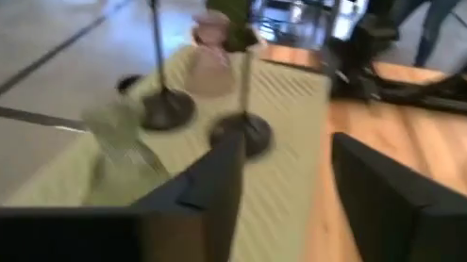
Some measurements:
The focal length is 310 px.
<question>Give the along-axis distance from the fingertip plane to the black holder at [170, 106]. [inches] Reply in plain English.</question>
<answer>The forward offset of the black holder at [170, 106] from the gripper's fingertips along the approach axis is 9 inches.</answer>
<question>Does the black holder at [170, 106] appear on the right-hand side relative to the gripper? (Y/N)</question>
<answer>N</answer>
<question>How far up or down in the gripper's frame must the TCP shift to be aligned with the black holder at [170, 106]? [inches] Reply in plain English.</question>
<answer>For the arm to point straight at the black holder at [170, 106], its up/down shift in the tool frame is 3 inches down.</answer>
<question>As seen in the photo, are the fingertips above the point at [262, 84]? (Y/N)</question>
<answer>N.</answer>
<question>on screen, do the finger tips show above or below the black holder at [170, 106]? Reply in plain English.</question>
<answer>The finger tips appear below the black holder at [170, 106] in the 2D image.</answer>
